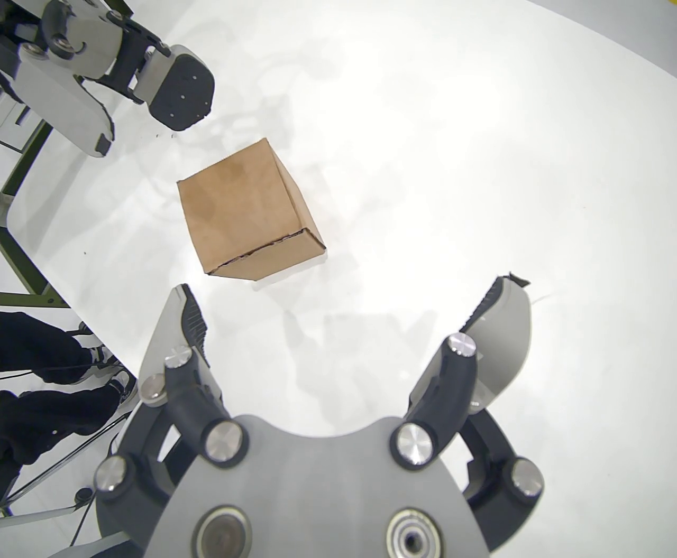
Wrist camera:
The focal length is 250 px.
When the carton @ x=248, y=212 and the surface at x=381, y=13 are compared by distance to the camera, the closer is the carton @ x=248, y=212.
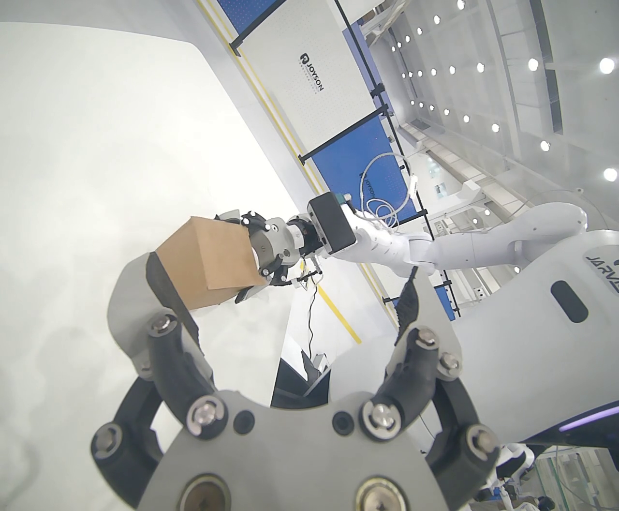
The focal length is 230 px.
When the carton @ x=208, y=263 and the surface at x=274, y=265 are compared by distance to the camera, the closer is the carton @ x=208, y=263.
